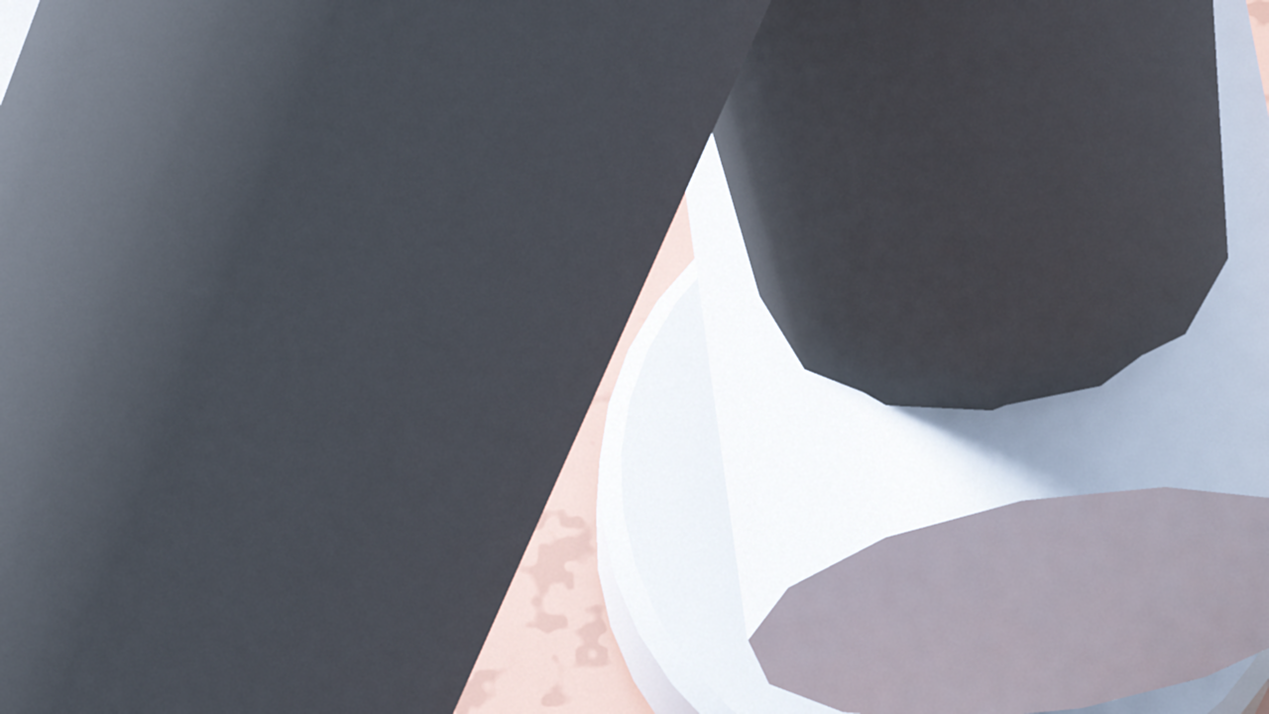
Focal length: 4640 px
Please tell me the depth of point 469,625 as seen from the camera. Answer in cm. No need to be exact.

59 cm.

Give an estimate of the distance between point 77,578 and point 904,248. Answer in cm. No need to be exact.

20 cm.

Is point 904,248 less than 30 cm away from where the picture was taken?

No.

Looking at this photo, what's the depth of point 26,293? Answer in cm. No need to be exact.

57 cm.

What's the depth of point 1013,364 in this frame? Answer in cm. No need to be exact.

77 cm.

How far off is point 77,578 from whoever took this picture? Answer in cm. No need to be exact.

57 cm.

